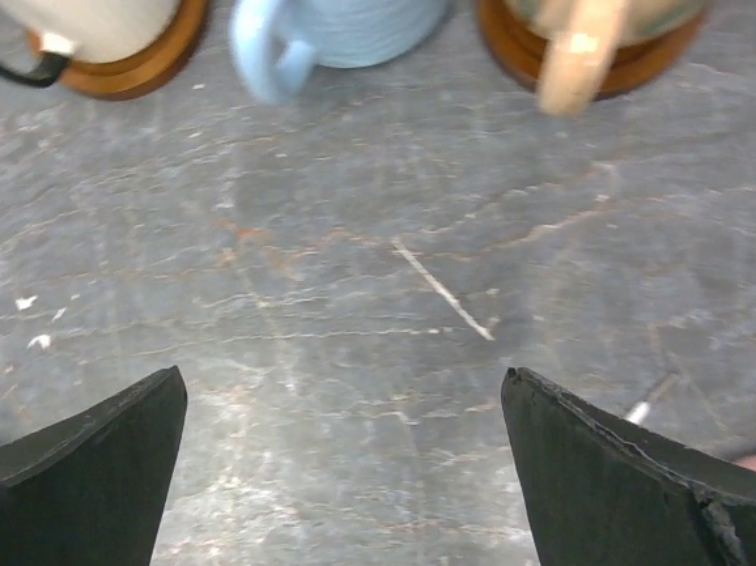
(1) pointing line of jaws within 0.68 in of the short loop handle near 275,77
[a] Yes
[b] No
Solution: b
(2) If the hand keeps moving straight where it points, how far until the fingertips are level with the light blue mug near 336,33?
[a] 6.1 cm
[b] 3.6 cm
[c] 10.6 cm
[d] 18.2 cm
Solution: d
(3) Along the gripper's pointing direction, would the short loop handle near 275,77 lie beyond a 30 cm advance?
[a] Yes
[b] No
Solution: b
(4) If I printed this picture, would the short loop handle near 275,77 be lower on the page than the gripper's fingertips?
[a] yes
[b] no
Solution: b
